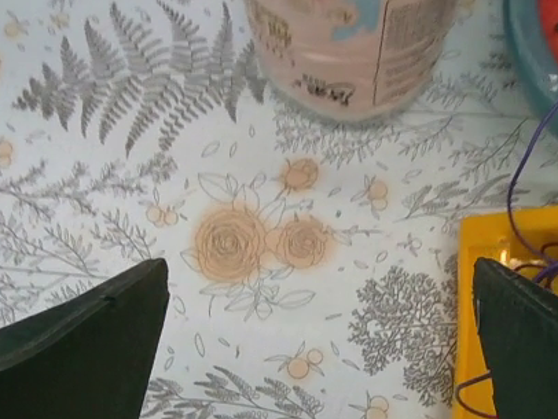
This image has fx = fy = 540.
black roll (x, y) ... Black roll not found
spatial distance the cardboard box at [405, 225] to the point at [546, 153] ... No cardboard box visible
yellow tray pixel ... [540, 238]
